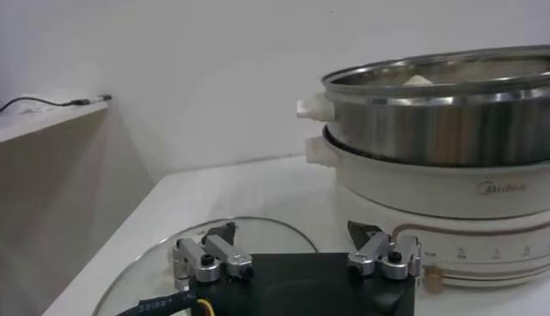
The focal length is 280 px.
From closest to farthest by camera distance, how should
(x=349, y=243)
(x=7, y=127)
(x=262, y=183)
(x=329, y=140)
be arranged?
(x=329, y=140) < (x=349, y=243) < (x=7, y=127) < (x=262, y=183)

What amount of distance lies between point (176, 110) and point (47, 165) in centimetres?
38.0

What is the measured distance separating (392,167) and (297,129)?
0.453 m

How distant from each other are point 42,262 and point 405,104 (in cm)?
107.1

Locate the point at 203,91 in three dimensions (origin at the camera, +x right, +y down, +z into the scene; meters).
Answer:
(-0.170, -0.169, 0.671)

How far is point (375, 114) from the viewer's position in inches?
10.40

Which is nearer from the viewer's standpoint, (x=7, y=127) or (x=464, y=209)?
(x=464, y=209)

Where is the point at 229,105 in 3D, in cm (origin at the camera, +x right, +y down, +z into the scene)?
(-11.1, -13.8, 68.3)

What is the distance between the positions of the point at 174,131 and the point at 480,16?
2.447 feet

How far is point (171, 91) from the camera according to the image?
67.0 cm

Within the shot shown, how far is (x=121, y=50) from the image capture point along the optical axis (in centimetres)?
63.6

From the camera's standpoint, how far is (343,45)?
24.96 inches

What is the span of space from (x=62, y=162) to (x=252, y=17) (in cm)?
60.5

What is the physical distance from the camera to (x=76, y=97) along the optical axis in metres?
0.673

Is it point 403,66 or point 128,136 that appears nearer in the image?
point 403,66

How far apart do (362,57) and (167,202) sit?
21.03 inches

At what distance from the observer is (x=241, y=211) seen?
1.681 feet

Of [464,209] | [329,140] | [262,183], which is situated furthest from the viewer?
[262,183]

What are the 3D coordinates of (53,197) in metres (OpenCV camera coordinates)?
(-0.604, 0.096, 0.766)

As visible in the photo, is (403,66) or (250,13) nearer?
(403,66)

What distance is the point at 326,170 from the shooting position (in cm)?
62.5

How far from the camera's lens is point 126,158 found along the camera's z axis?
731 mm

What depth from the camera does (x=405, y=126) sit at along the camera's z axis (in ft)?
0.812
